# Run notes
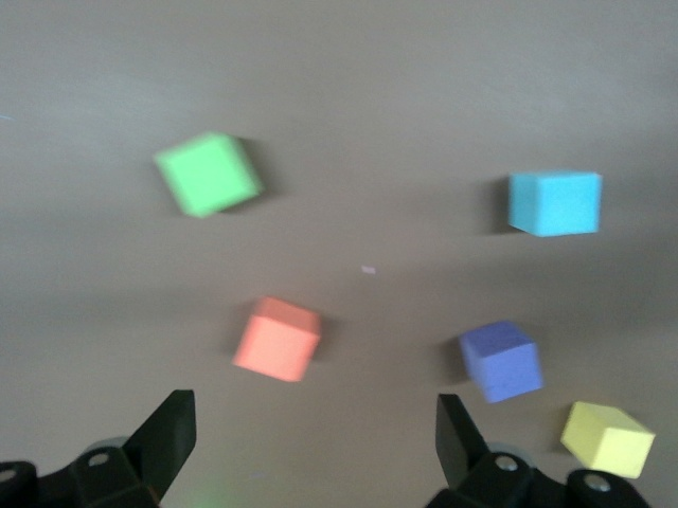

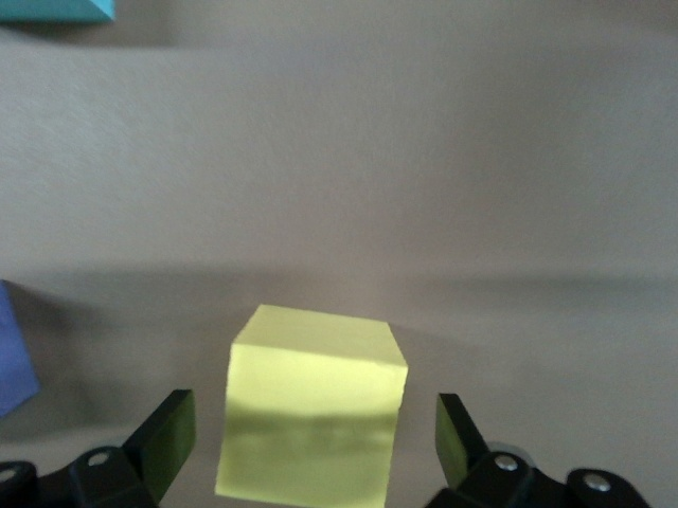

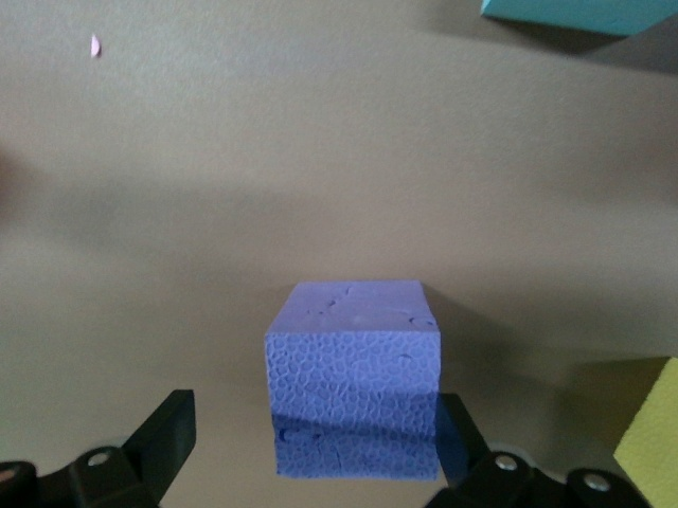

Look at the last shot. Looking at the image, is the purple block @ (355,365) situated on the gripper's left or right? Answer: right
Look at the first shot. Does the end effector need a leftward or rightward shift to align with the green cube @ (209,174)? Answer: left
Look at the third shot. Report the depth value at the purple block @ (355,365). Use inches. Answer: approximately 5.5in
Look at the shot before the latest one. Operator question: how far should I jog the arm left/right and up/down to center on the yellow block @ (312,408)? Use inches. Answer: left 0.0in, then up 0.4in
